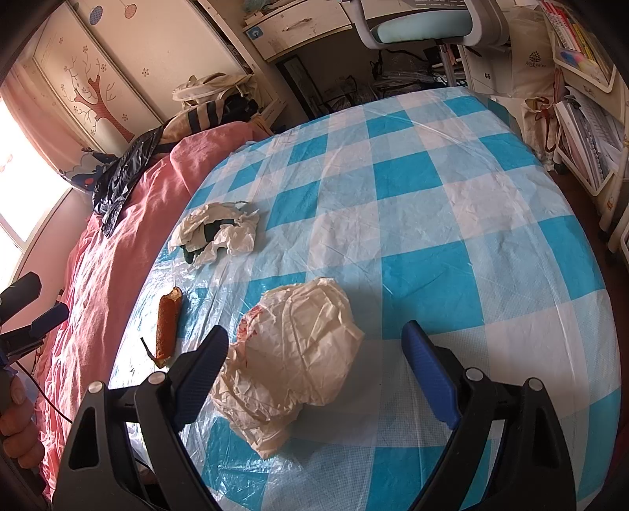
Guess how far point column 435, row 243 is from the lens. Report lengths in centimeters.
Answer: 13.7 centimeters
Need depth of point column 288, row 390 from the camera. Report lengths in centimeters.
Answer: 9.6 centimeters
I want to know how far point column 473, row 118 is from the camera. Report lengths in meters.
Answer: 0.185 meters
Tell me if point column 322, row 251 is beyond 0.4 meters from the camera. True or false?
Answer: false
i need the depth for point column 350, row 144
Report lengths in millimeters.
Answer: 256 millimeters
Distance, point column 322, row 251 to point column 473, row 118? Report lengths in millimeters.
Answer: 224 millimeters
